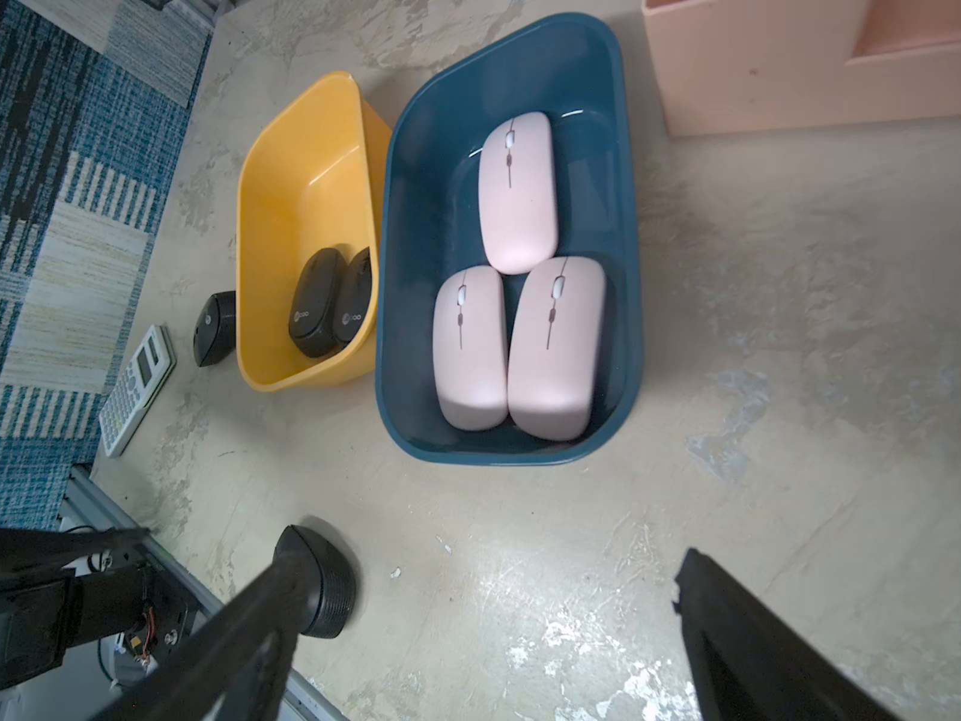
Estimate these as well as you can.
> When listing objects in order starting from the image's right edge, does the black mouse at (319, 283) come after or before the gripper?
After.
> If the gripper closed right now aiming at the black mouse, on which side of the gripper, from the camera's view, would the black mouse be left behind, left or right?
Left.
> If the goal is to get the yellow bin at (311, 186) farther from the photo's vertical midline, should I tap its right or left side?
Right.
